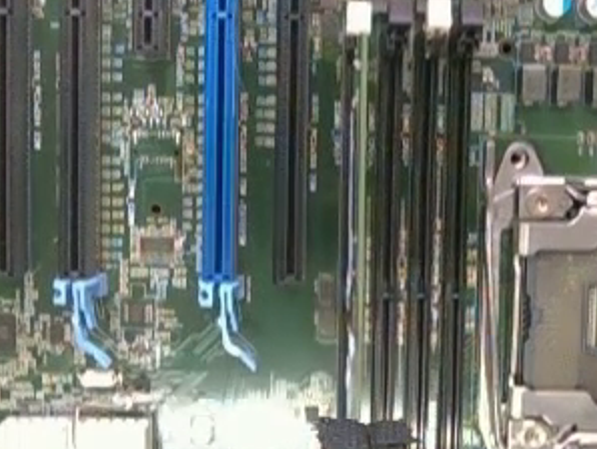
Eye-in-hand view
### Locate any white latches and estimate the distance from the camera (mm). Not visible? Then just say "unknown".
(359, 19), 210 mm

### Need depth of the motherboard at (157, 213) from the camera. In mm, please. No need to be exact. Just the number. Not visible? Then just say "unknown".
235

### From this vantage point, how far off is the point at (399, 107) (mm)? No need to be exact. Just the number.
229

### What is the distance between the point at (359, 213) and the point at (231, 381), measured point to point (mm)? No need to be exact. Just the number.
63

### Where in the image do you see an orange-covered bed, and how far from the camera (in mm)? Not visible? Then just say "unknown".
unknown

